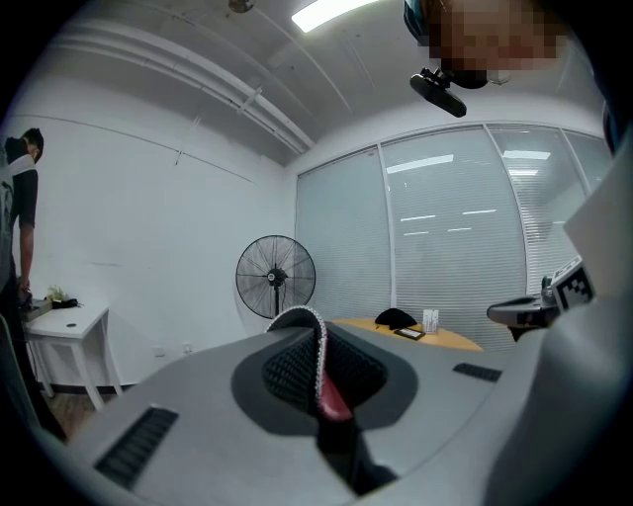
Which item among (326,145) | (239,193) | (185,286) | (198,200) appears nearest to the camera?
(185,286)

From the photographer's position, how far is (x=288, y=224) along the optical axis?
69.21 inches

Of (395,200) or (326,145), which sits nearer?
(395,200)

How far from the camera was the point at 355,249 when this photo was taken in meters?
1.290

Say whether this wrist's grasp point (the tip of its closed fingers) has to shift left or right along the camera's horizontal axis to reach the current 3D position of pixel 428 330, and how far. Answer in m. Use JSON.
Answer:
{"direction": "right", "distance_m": 0.627}

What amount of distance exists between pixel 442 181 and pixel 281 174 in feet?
6.049

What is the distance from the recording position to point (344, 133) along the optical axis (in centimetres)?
143.4

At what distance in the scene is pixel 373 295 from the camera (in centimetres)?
116.1

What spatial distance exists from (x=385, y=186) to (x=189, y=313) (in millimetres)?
1970

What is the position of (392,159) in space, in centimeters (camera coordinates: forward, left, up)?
(113.7, -68.6, 86.0)

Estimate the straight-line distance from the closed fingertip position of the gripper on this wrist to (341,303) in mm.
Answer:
1285

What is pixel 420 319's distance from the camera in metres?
0.919

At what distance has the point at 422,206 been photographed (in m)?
0.986

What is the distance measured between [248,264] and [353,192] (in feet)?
3.889

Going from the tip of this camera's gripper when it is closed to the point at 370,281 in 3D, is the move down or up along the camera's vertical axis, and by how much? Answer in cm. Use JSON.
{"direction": "down", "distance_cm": 17.3}

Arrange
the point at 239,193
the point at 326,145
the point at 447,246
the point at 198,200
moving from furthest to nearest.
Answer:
the point at 326,145, the point at 239,193, the point at 198,200, the point at 447,246

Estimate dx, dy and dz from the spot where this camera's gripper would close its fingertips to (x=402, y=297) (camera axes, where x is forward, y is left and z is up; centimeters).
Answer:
(91.5, -64.4, -28.3)

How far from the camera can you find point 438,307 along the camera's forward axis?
0.863 metres

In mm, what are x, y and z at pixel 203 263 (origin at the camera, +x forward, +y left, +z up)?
(1092, 964, -80)

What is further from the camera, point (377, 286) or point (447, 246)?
point (377, 286)

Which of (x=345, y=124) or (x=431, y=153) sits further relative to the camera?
(x=345, y=124)

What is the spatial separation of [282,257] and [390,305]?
1.006 metres

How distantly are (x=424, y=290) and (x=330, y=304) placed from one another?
0.816 meters

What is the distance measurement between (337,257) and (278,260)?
550 millimetres

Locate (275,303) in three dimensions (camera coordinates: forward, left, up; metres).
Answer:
(1.338, 0.387, -0.471)

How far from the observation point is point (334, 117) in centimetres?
152.6

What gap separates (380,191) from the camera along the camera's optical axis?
1.198 meters
